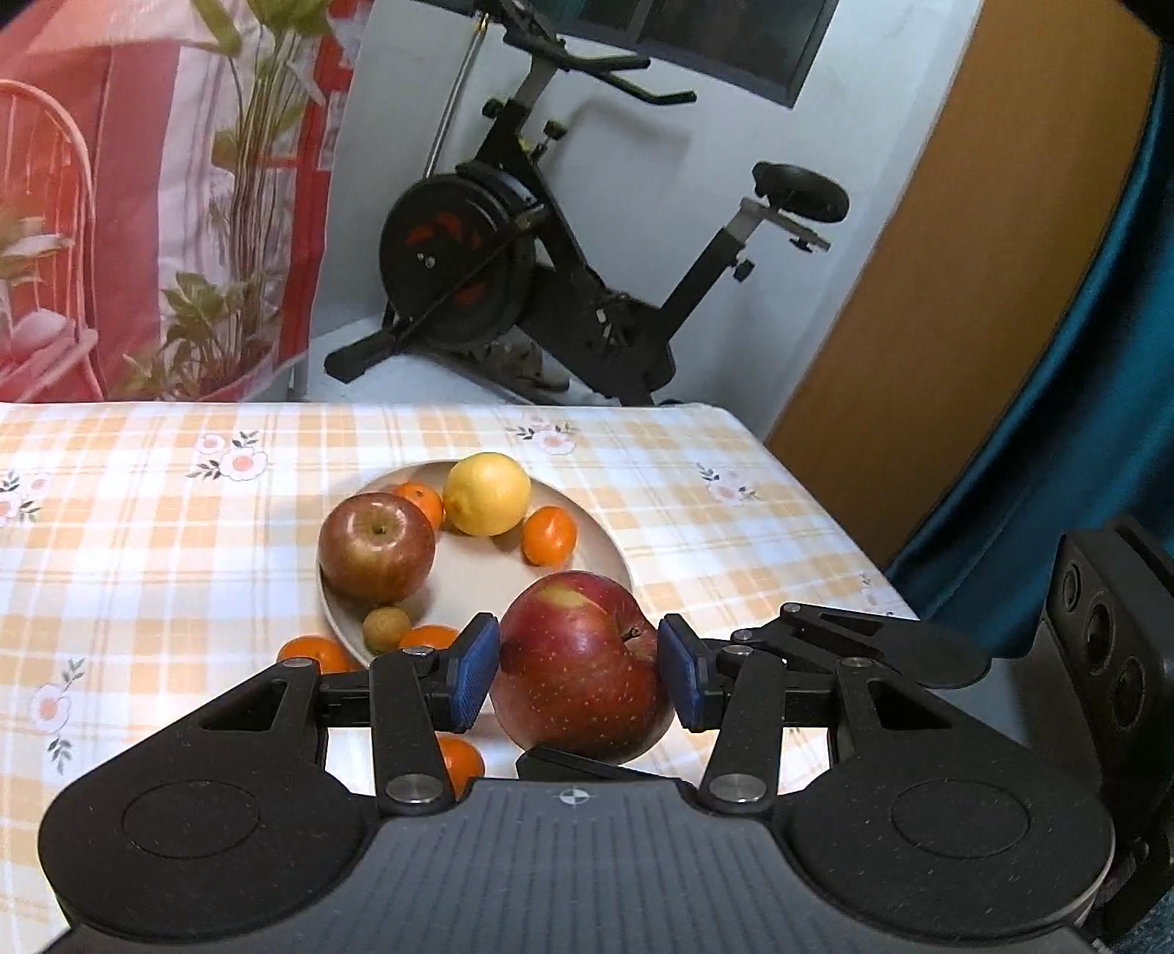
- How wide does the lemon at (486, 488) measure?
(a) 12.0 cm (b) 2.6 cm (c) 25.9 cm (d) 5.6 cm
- d
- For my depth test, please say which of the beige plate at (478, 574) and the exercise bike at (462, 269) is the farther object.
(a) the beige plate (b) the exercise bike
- b
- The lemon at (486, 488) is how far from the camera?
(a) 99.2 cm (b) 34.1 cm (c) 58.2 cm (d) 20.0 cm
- b
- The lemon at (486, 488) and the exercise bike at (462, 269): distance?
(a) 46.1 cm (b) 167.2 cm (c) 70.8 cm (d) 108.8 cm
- d
